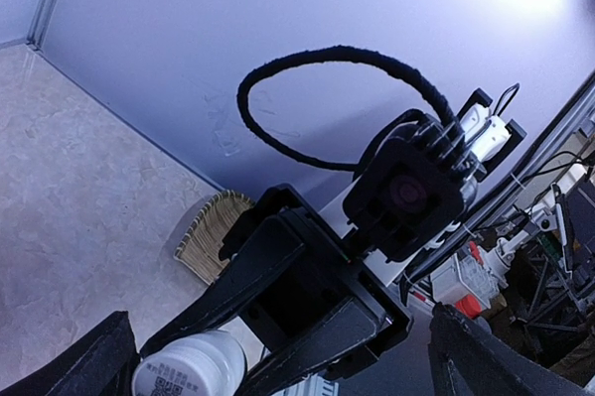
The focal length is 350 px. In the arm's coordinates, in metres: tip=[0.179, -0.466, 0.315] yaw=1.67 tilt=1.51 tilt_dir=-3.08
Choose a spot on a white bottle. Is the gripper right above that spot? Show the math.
White bottle: pixel (203, 363)
Going straight down, the gripper lands at: (241, 363)
Gap right in the picture ≈ -0.018 m
Gap up in the picture ≈ -0.010 m
Picture right, in the arm's axes = (cos(yaw), sin(yaw)) = (cos(1.67), sin(1.67)) = (-0.099, 0.995)
Picture up, in the arm's axes = (-sin(yaw), cos(yaw)) = (-0.995, -0.099)
Move = gap right * picture right + gap up * picture up = -0.018 * (-0.099, 0.995) + (-0.010) * (-0.995, -0.099) = (0.012, -0.017) m
Goal = tip + move = (0.179, -0.466) + (0.012, -0.017) = (0.191, -0.483) m
Distance to move = sqrt(0.012^2 + (-0.017)^2) = 0.021 m
Lined up (within 0.02 m)? 0.021 >= 0.02, so no
